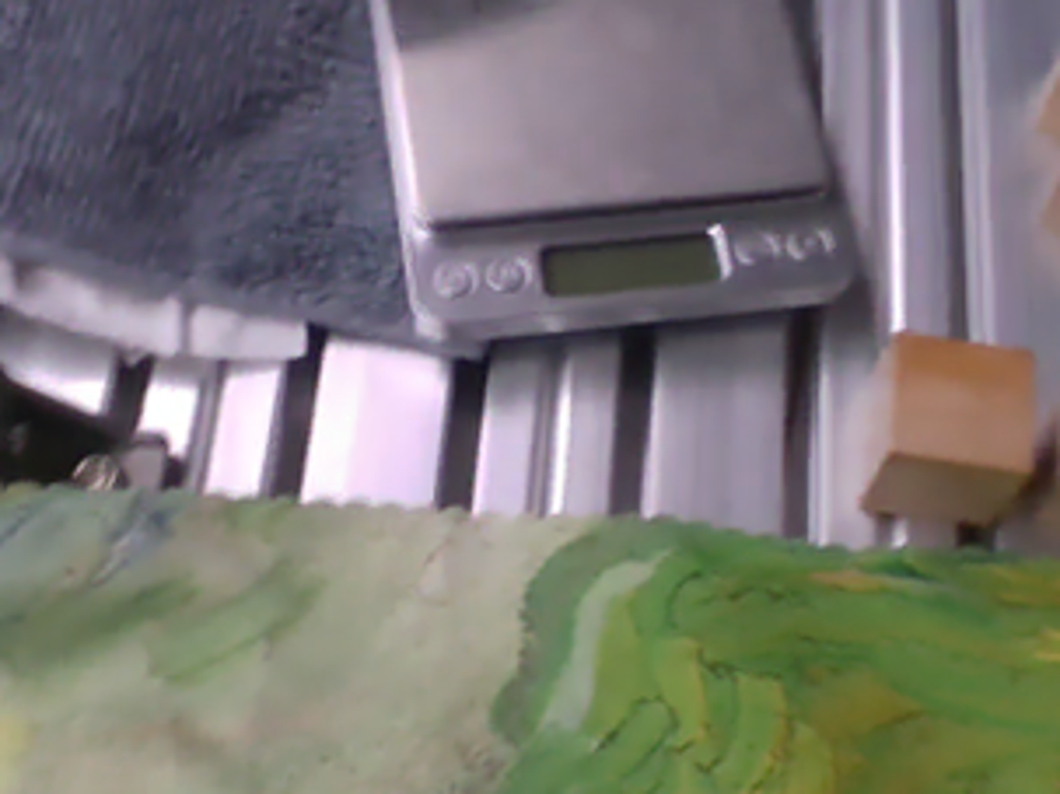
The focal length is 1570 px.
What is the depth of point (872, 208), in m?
0.401
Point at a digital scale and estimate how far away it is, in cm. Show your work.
Pixel: (617, 187)
Edges: (389, 125), (807, 80)
Size in the image = sqrt((807 - 389)**2 + (125 - 80)**2) = 420 px
Real size ~ 10.3 cm
Depth = focal length * real size / size in the image = 1570 * 10.3 / 420 = 38.5 cm
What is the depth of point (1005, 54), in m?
0.422
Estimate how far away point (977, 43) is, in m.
0.423
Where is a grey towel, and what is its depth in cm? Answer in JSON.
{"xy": [85, 43], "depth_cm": 37.2}
